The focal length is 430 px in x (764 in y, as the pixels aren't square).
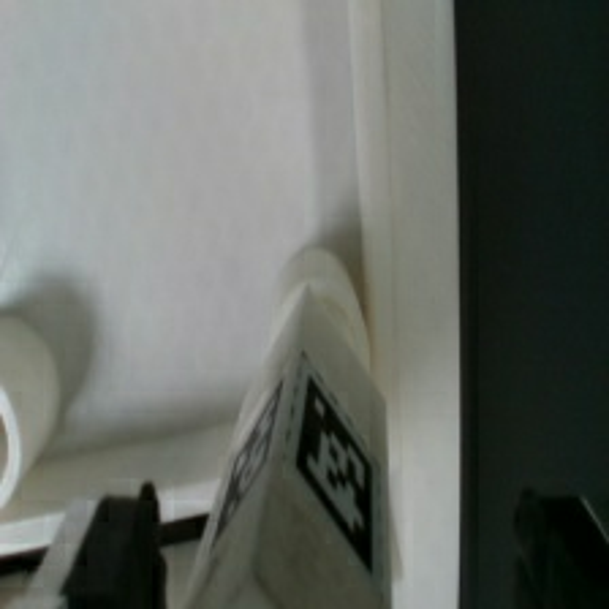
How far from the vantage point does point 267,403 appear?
9.2 centimetres

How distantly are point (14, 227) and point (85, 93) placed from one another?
0.04m

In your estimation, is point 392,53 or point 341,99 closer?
point 392,53

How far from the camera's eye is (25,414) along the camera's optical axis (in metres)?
0.14

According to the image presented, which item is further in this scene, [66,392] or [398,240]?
[66,392]

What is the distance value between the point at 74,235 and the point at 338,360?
9.9 cm

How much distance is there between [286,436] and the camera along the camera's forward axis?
88 millimetres

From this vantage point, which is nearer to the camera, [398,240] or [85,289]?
[398,240]

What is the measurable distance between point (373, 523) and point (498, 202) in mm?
98

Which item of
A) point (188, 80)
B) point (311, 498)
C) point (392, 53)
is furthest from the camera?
point (188, 80)

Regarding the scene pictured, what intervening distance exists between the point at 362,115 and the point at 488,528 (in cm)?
11.5

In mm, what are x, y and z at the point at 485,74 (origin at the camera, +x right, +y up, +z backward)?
(62, 45, -152)

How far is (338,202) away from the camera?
0.509ft

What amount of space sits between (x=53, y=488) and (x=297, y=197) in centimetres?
10.6

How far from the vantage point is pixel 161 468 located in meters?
0.16

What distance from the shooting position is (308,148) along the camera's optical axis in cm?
15.2

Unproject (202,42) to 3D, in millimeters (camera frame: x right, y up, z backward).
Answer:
(-36, 48, -144)

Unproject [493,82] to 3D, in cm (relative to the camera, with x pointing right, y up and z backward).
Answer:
(6.5, 4.3, -15.3)

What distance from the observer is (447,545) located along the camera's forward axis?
0.497 feet

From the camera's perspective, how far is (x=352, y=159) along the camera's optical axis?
153 mm

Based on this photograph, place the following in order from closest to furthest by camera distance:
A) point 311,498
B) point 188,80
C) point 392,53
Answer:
point 311,498, point 392,53, point 188,80

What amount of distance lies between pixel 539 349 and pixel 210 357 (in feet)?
0.42

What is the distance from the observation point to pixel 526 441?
0.18 metres
